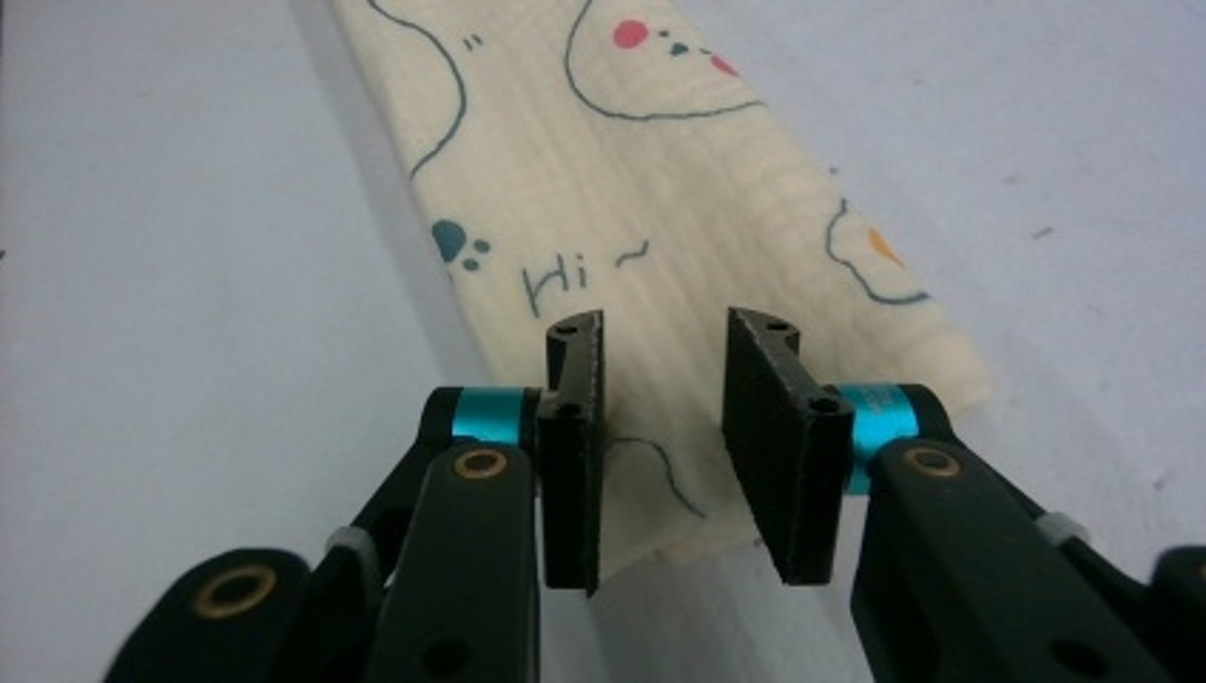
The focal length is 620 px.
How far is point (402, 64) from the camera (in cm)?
17.2
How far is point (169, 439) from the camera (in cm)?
13.2
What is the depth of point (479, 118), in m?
0.161
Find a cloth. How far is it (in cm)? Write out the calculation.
Position in the image: (621, 192)
Opposite edges: (464, 312), (786, 135)
Apparent span = √((786 - 464)² + (312 - 135)²) = 367 px
Real span ≈ 8.0 cm
Distance from the camera = focal length · real span / apparent span = 620 · 8.0 / 367 = 13.5 cm
